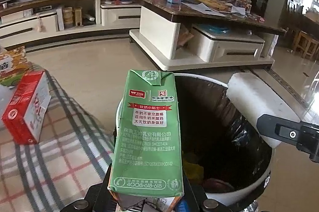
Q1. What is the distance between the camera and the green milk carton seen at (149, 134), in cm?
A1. It's roughly 9.5 centimeters from the lens.

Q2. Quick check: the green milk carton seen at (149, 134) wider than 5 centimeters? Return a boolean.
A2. False

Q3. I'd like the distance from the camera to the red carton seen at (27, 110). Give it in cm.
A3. 17.3 centimeters from the camera.

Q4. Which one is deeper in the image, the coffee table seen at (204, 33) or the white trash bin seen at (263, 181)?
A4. It's the coffee table.

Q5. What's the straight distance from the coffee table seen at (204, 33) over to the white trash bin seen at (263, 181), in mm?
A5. About 1181 millimeters apart.

